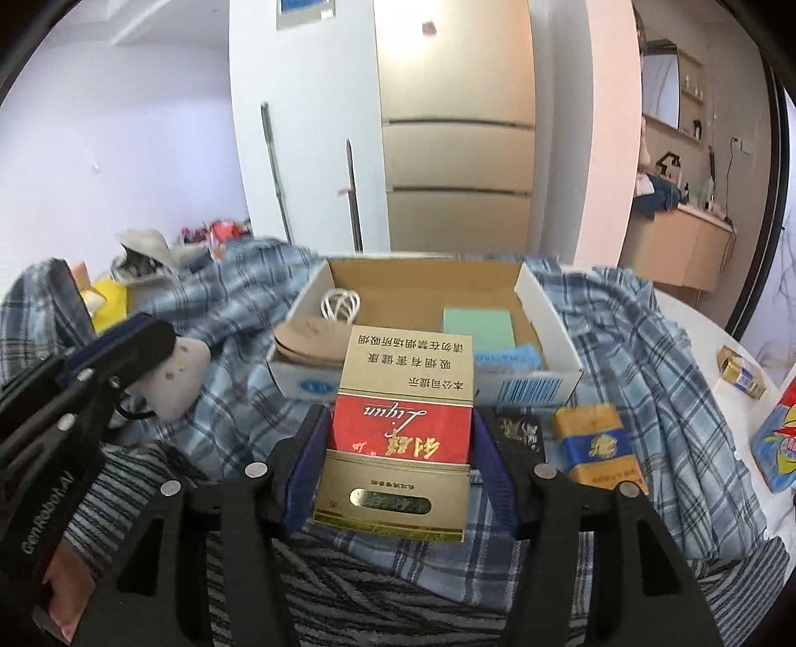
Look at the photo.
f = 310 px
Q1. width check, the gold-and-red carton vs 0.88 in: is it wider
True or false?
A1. True.

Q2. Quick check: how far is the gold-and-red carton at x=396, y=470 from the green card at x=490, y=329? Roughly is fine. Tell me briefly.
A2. Just about 8 in.

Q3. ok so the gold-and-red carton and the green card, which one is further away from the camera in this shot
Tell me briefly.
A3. The green card.

